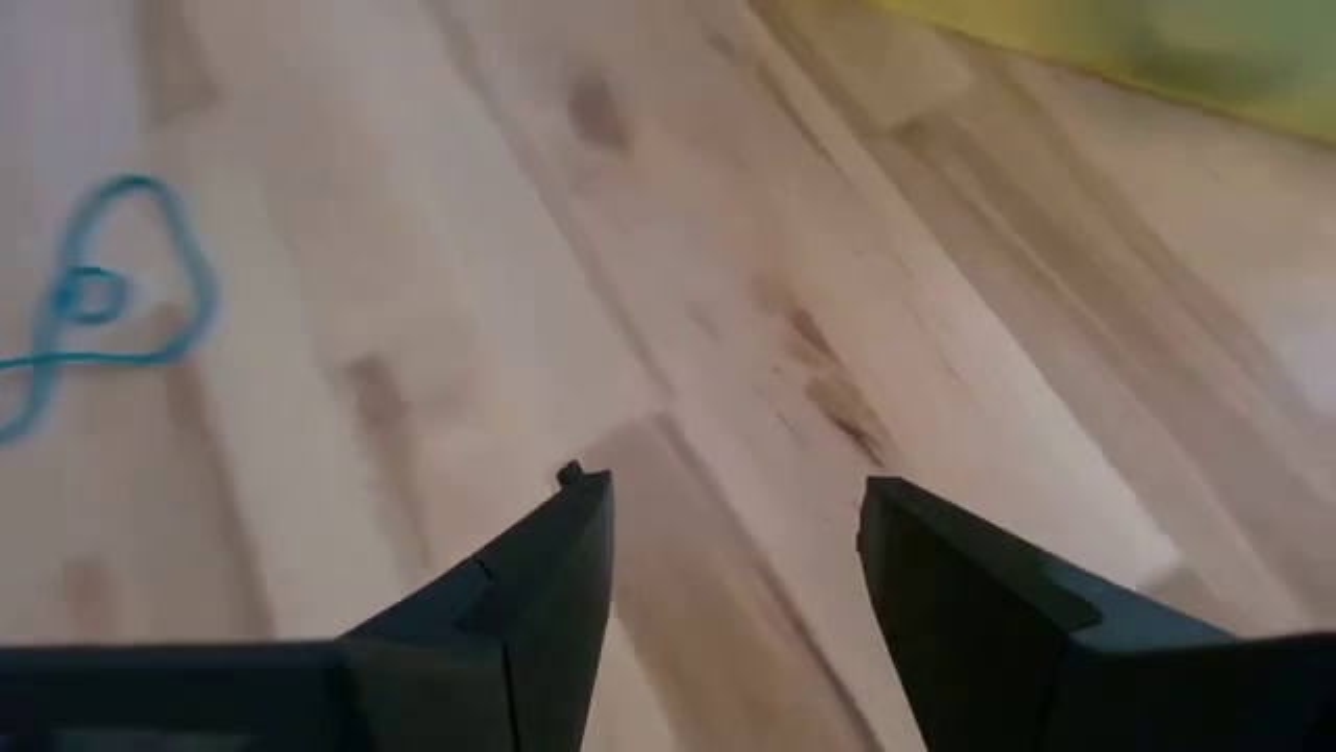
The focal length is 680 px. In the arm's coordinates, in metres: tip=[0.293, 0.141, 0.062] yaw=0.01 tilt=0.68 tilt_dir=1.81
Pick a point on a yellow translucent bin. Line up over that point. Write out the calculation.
Yellow translucent bin: at (1236, 55)
Spot straight below the gripper: (772, 531)
Offset right in the image ≈ 0.130 m
Offset up in the image ≈ 0.123 m
Image right, in the arm's axes = (cos(yaw), sin(yaw)) = (cos(0.01), sin(0.01)) = (1.000, 0.010)
Image up, in the arm's axes = (-sin(yaw), cos(yaw)) = (-0.010, 1.000)
Move = offset right × image right + offset up × image up = 0.130 × (1.000, 0.010) + 0.123 × (-0.010, 1.000) = (0.129, 0.124) m
Goal = tip + move = (0.293, 0.141) + (0.129, 0.124) = (0.422, 0.265) m
Length of the move = √(0.129² + 0.124²) = 0.179 m
Lined up to begin with (within 0.02 m)? 0.179 ≥ 0.02, so no
